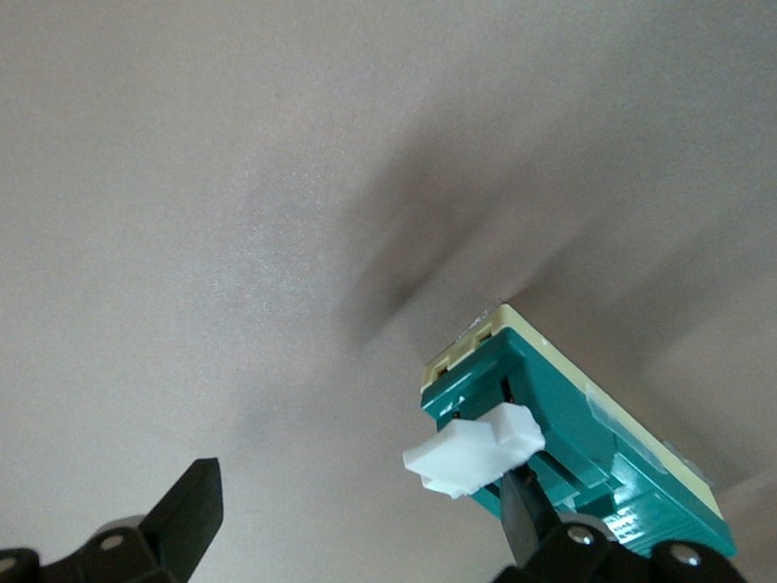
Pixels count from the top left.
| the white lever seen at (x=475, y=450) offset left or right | Right 3.4 cm |
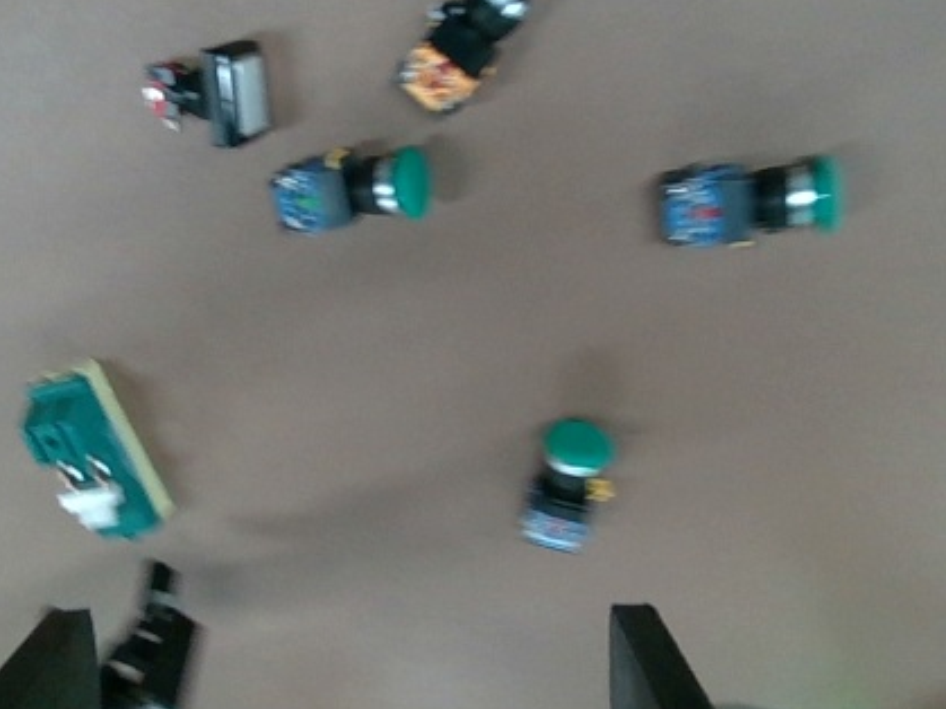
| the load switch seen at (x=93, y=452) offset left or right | Left 18.6 cm |
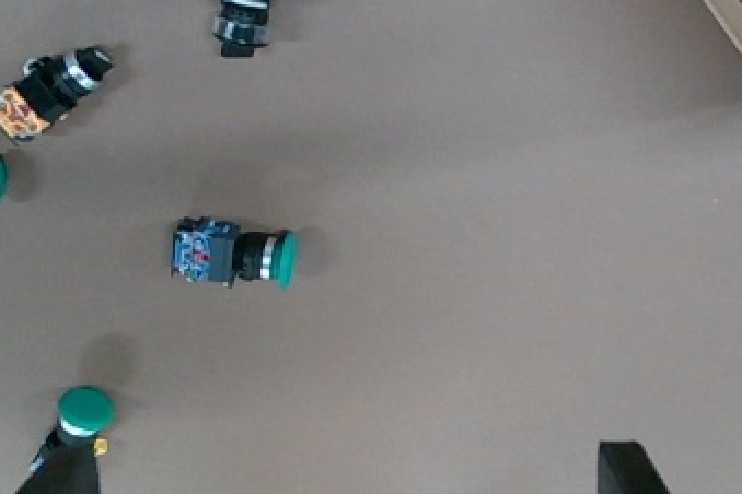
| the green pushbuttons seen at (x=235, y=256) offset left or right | Left 9.8 cm |
